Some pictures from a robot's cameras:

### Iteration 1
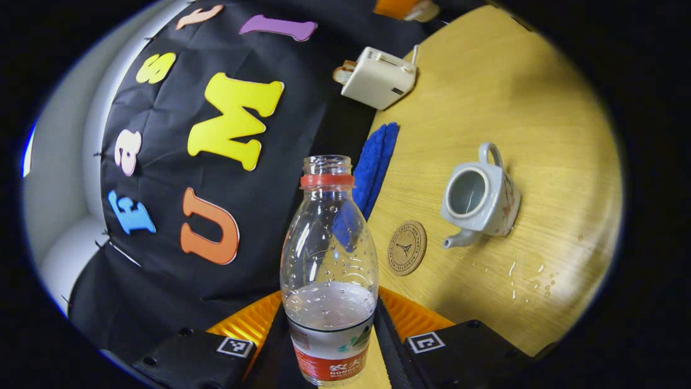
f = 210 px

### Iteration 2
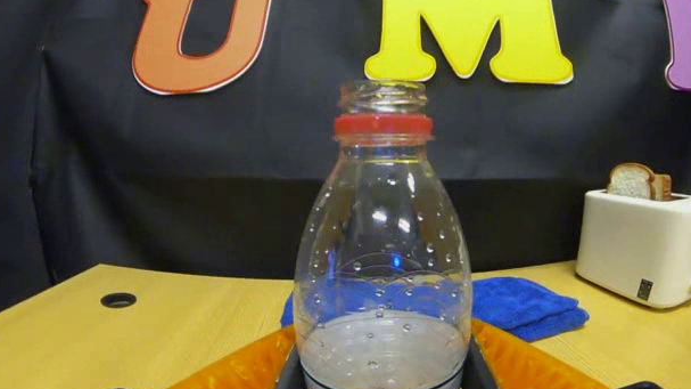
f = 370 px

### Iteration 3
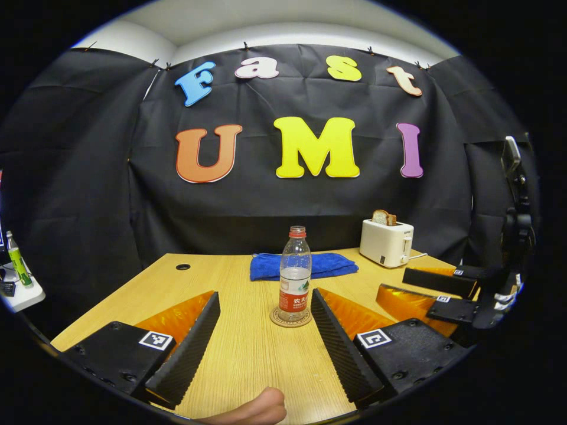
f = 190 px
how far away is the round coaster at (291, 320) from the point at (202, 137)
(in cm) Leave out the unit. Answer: 75.9
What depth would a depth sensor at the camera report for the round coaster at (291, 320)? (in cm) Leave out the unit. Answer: 30.1
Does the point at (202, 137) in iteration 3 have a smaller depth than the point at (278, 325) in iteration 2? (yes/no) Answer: No
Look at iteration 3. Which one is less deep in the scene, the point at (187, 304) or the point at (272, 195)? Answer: point at (187, 304)
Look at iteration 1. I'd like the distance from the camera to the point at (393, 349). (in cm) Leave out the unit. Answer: 6.1
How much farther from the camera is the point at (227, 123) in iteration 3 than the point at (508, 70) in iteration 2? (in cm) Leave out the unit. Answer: 21.4
